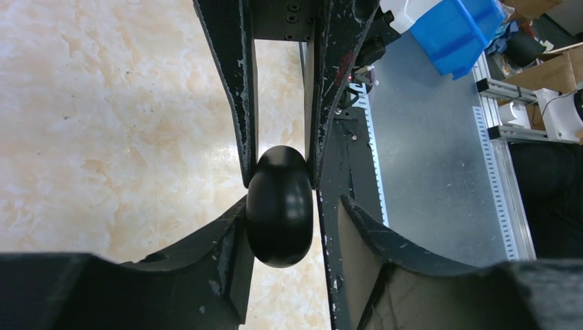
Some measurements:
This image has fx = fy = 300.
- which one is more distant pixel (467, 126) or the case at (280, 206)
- Pixel (467, 126) sits farther back.
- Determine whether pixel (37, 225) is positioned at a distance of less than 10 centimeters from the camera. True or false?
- false
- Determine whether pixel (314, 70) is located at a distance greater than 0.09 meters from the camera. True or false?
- true
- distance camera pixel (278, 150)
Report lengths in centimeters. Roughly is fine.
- The depth is 13 centimeters.
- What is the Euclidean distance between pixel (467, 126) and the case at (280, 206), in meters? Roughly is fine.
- Best guess: 0.71 meters.
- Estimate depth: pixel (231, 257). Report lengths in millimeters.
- Approximately 92 millimeters.
